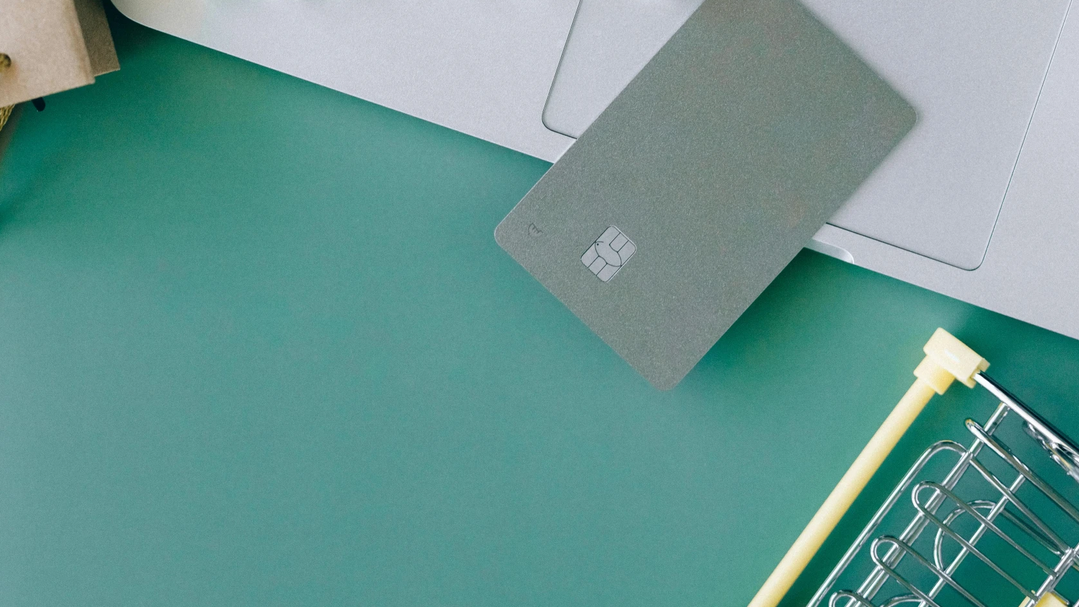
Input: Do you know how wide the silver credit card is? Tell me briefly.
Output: A grasp on the silver credit card requires a jaw opening of about 5.3 centimetres.
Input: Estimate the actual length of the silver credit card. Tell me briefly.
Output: At full length, the silver credit card measures close to 8.5 centimetres.
